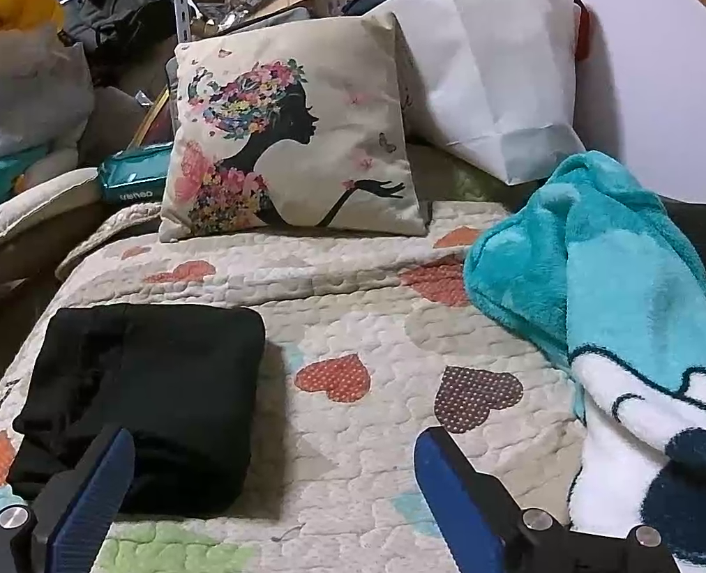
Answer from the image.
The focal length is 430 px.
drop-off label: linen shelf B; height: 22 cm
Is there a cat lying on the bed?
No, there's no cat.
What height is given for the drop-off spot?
The height given is 22 cm.
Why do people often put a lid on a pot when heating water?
A lid traps heat and steam, so the water boils faster.
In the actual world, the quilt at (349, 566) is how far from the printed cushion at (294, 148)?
My estimate is 0.485 metres.
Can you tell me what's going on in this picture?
Two gripper fingers reach over a bed with a heart-patterned quilt, where there are a folded black cloth, a printed cushion and a fluffy turquoise and white blanket, with assorted clutter behind.
